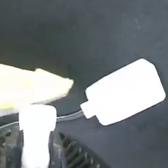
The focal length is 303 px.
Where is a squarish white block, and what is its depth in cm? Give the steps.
Location: (124, 92)
Endpoints: (84, 113), (158, 76)
Apparent span = sqrt((158 - 84)^2 + (113 - 76)^2) = 83 px
Actual span ≈ 5.9 cm
Distance = focal length * actual span / apparent span = 303 * 5.9 / 83 = 21.5 cm
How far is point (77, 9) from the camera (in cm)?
21.1
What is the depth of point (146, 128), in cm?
24.1
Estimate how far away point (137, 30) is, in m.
0.217
